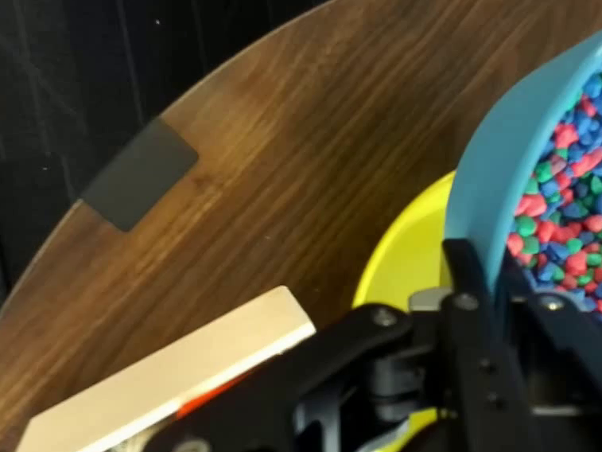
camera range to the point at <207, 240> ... 29.2 cm
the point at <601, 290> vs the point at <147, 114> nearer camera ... the point at <601, 290>
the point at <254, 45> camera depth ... 28.2 cm
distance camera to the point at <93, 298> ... 28.5 cm
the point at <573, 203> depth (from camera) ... 20.1 cm
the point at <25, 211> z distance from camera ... 120.6 cm
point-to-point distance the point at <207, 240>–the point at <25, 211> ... 103.6 cm
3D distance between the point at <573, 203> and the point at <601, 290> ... 3.3 cm
